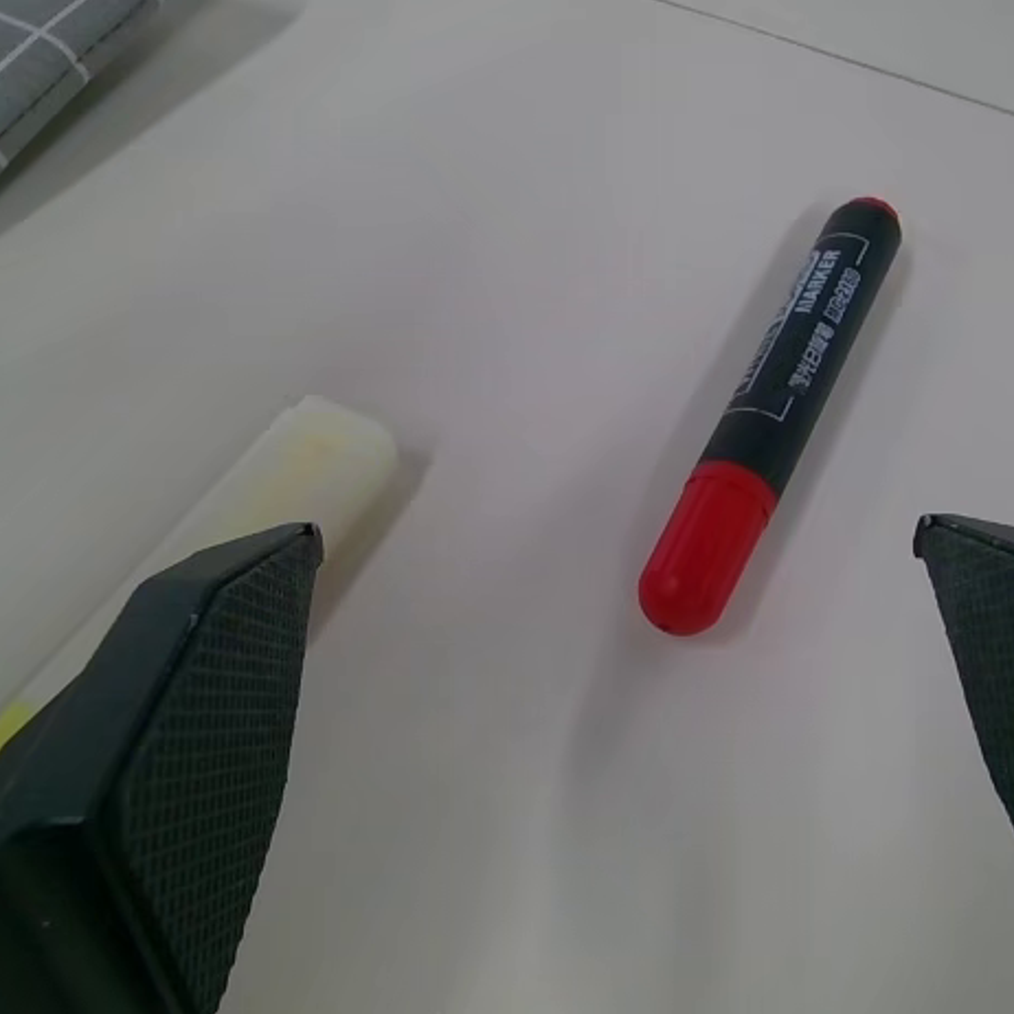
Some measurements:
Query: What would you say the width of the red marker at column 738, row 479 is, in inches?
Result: 0.7 in
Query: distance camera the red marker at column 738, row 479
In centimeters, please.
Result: 17.6 cm
